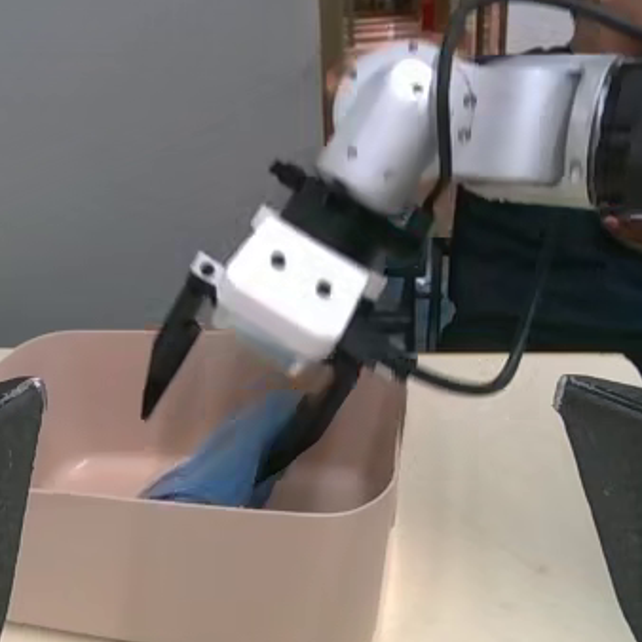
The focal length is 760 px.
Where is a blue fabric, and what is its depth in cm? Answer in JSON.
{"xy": [221, 472], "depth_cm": 37.2}
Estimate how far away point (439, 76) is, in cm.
30.1
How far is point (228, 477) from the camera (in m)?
0.371
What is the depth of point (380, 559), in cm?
32.0
